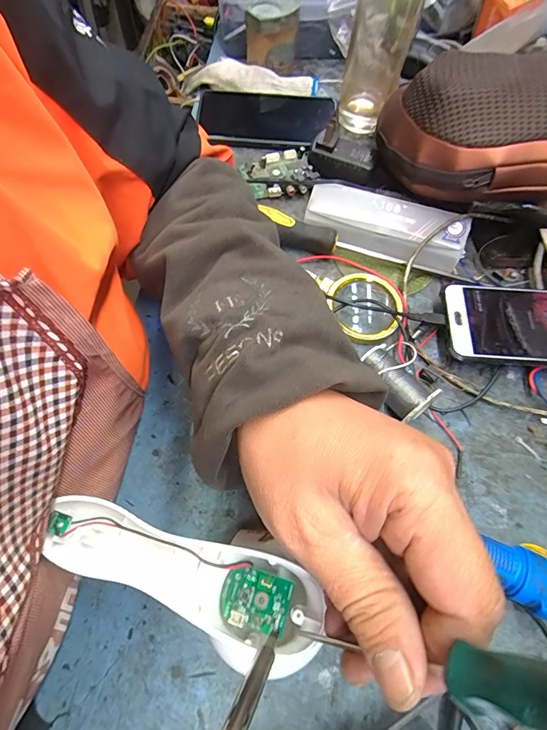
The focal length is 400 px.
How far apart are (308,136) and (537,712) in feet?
1.649

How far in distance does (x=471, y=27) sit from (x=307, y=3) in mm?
214

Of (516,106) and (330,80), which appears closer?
(516,106)

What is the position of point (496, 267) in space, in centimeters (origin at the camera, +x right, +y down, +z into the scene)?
(22.2, -9.7, 39.9)

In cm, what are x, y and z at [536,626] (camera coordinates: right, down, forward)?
(17.8, 17.7, 27.2)

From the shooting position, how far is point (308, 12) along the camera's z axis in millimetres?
493

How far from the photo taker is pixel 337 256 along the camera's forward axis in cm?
39.3

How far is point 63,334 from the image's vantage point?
182mm

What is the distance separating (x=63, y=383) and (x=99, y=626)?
0.567 feet

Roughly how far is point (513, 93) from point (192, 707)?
1.570 ft

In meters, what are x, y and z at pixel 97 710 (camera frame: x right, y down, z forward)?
(-0.105, 0.206, 0.240)

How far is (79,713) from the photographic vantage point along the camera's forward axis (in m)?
0.238

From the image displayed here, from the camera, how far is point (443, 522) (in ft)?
0.425

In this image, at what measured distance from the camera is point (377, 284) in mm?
380

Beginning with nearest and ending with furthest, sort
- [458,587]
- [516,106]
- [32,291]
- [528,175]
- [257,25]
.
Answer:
1. [458,587]
2. [32,291]
3. [516,106]
4. [528,175]
5. [257,25]

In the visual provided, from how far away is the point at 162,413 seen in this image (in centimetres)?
32.1

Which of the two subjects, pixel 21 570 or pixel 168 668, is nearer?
pixel 21 570

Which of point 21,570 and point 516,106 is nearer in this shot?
point 21,570

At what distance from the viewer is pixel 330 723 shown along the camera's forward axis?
0.243 m

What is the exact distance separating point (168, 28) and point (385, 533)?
0.922 meters

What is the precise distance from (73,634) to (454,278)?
16.48 inches

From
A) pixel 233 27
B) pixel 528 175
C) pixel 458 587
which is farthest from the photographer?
pixel 233 27

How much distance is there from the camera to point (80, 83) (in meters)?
0.205
